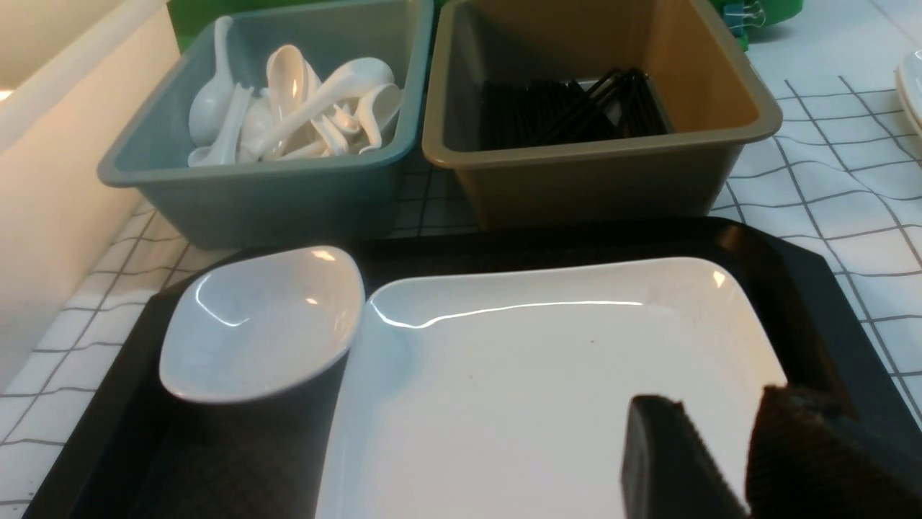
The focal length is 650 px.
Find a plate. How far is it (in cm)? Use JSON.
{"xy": [500, 365], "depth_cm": 41.2}
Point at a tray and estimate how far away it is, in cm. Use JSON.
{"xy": [164, 458], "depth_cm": 39.1}
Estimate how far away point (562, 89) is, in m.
0.676
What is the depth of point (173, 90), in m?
0.582
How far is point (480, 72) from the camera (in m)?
0.687
